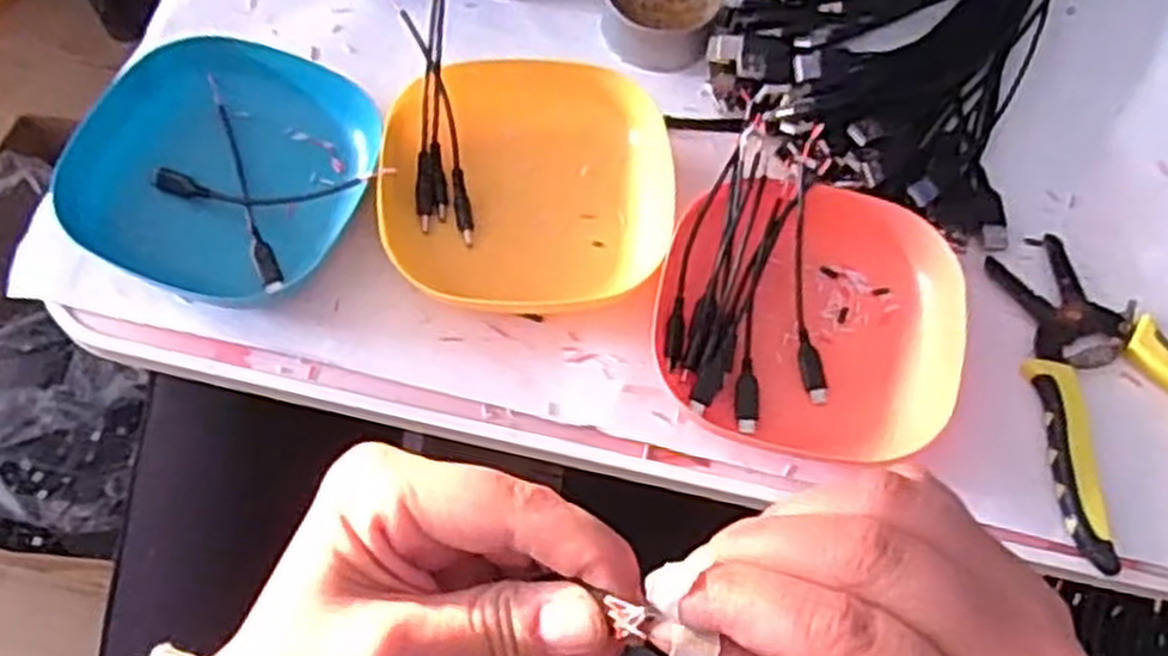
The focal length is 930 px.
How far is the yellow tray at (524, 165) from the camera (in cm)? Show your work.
Opposite edges: (375, 189), (676, 187)
Actual size: about 15.0 cm
Size in pixels = sqrt((676 - 375)^2 + (189 - 187)^2) = 301 px
Depth = focal length * actual size / size in pixels = 930 * 15.0 / 301 = 46.3 cm
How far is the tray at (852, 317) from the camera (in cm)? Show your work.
Opposite edges: (653, 327), (968, 327)
Actual size: about 15.0 cm
Size in pixels = 968 - 653 = 315 px
Depth = focal length * actual size / size in pixels = 930 * 15.0 / 315 = 44.3 cm
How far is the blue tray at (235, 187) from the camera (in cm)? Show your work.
Opposite edges: (88, 112), (346, 229)
Actual size: about 14.0 cm
Size in pixels = sqrt((346 - 88)^2 + (229 - 112)^2) = 283 px
Depth = focal length * actual size / size in pixels = 930 * 14.0 / 283 = 46.0 cm
